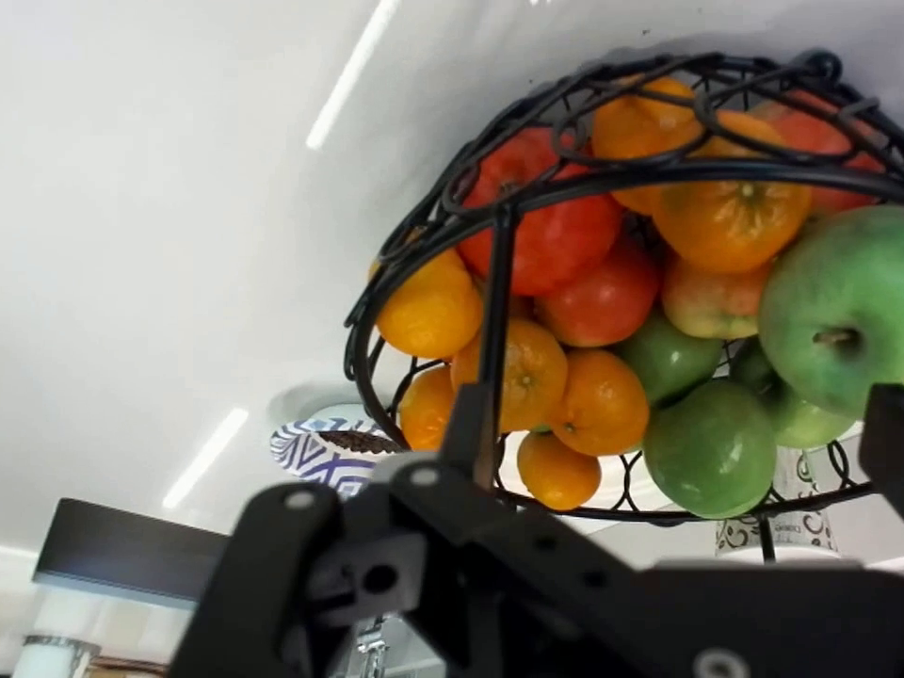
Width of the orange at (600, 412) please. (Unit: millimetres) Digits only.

44

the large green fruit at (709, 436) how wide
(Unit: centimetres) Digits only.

6.5

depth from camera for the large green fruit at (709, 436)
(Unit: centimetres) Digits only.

33.6

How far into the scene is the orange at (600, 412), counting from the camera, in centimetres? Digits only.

32.6

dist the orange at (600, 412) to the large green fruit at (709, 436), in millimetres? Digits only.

56

